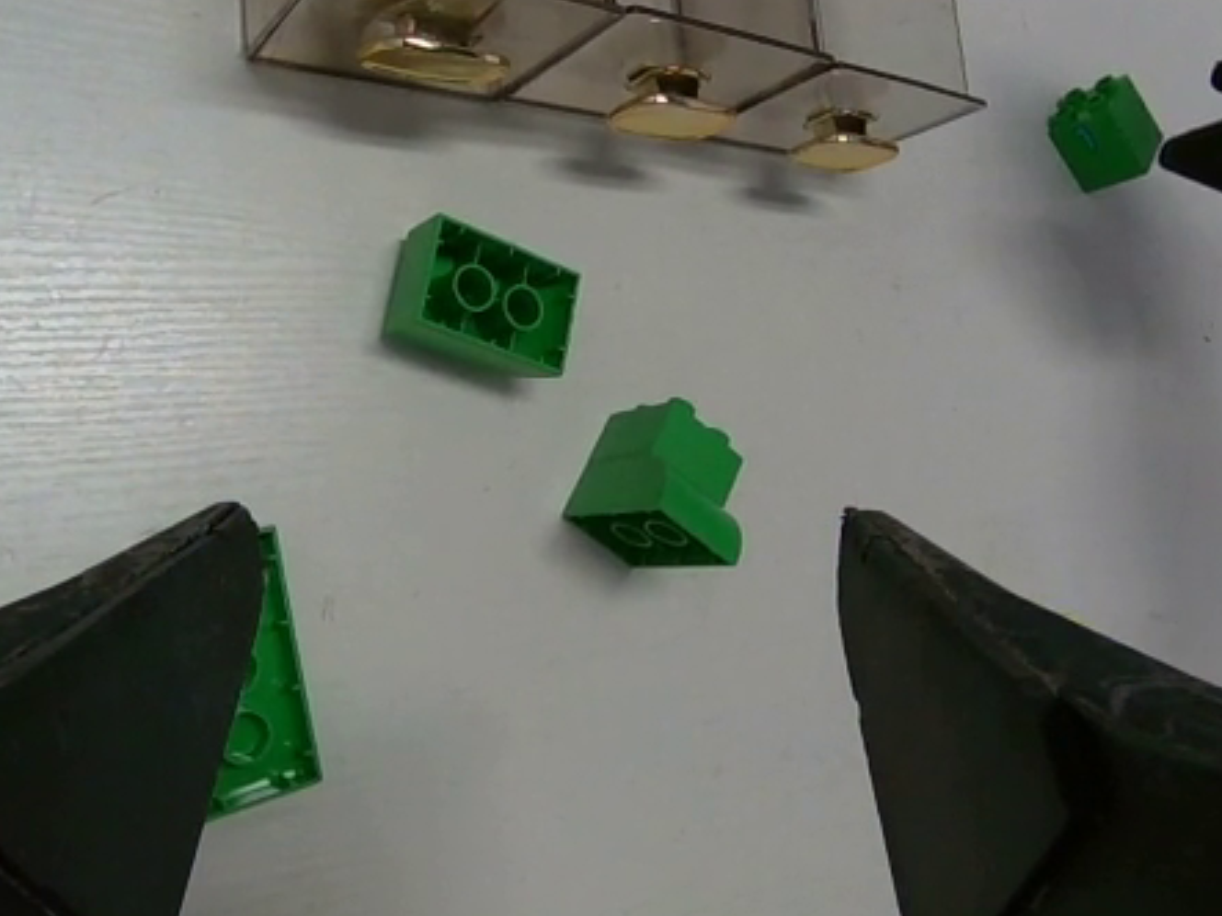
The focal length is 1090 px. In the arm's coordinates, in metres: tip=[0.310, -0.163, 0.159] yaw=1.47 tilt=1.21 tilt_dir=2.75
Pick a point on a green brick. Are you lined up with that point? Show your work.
Green brick: at (478, 302)
Where the gripper would land if it went straight down: (202, 585)
Error right in the picture ≈ 0.062 m
Error up in the picture ≈ 0.080 m
Picture right, in the arm's axes = (cos(yaw), sin(yaw)) = (cos(1.47), sin(1.47)) = (0.101, 0.995)
Picture up, in the arm's axes = (-sin(yaw), cos(yaw)) = (-0.995, 0.101)
Move = error right × picture right + error up × picture up = 0.062 × (0.101, 0.995) + 0.080 × (-0.995, 0.101) = (-0.073, 0.070) m
New position = tip + move = (0.310, -0.163) + (-0.073, 0.070) = (0.237, -0.093) m
Length of the move = √((-0.073)² + 0.070²) = 0.101 m
Lined up (within 0.02 m)? 0.101 ≥ 0.02, so no
